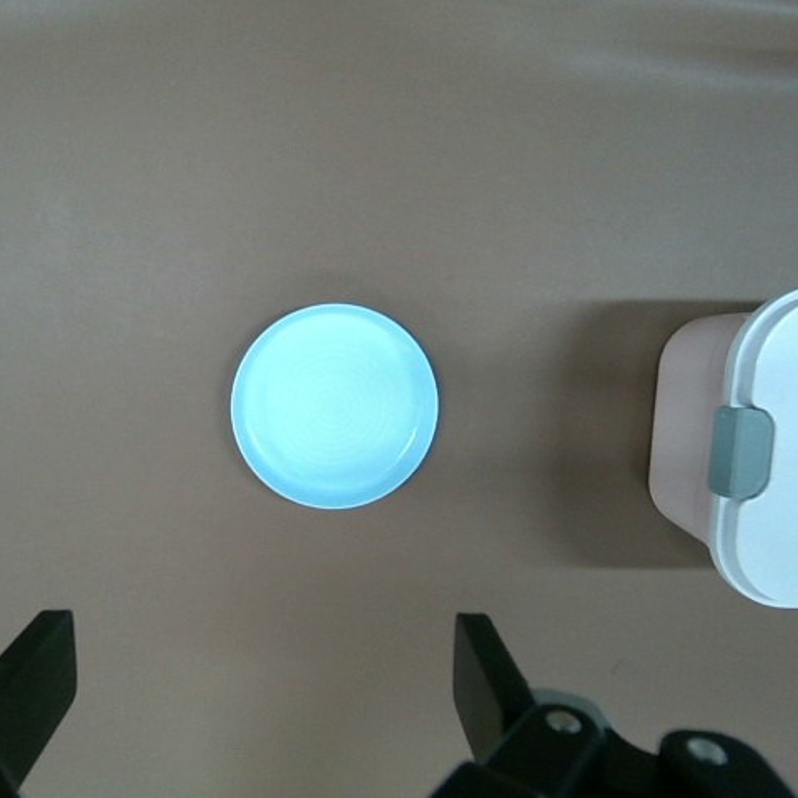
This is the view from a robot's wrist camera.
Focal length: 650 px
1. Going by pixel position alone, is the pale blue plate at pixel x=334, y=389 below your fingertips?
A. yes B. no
B
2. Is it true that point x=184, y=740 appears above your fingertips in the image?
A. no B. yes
A
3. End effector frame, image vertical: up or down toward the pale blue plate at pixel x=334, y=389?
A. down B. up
B
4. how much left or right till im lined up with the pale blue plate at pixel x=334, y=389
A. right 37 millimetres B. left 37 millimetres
A
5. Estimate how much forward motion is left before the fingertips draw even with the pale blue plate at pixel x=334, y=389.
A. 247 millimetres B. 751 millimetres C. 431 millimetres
C
